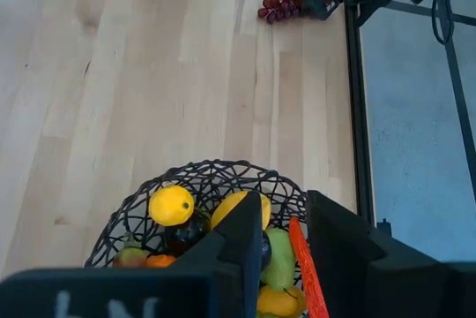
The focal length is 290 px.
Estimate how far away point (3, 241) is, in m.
0.386
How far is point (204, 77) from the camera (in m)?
0.514
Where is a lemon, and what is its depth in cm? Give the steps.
Location: (172, 204)
Edges: (148, 205), (194, 205)
Apparent size = 194 - 148 = 46 px
True size ~ 5.6 cm
Distance from the camera = focal length * true size / apparent size = 290 * 5.6 / 46 = 35.3 cm
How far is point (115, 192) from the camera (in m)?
0.433
